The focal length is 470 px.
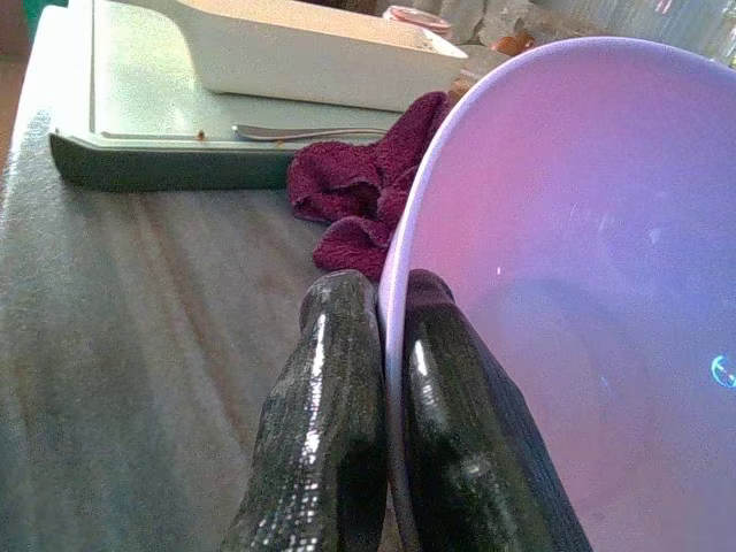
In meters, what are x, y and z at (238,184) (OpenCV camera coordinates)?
(-0.066, -0.045, 0.239)

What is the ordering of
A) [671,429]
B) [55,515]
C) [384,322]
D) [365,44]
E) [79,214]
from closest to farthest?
[384,322], [55,515], [671,429], [79,214], [365,44]

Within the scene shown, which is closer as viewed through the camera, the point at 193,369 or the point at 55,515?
the point at 55,515

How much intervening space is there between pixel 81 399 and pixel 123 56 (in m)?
0.259

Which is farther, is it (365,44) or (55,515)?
(365,44)

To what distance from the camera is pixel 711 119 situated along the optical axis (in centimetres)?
12.5

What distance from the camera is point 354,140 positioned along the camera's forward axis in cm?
27.4

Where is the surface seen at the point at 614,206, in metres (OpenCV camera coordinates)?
(0.075, -0.020, 0.140)

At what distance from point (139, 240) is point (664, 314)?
19.9cm

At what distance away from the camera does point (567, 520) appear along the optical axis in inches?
2.16

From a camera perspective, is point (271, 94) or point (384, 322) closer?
point (384, 322)

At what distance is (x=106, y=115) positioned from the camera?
0.773 ft

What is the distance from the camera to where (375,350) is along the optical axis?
69 mm

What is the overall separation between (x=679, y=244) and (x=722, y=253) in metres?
0.011

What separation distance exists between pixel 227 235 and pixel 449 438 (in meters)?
0.175

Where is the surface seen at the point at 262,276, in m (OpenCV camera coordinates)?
(-0.044, 0.002, 0.196)

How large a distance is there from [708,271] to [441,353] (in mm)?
120

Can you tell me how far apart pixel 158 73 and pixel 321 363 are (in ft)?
0.979

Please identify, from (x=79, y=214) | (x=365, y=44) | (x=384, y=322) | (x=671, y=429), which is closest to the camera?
(x=384, y=322)

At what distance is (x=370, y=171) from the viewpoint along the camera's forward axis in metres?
0.234

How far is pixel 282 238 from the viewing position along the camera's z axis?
0.218 metres

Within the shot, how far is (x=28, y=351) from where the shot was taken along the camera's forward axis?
147mm

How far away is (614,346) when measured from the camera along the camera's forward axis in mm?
148
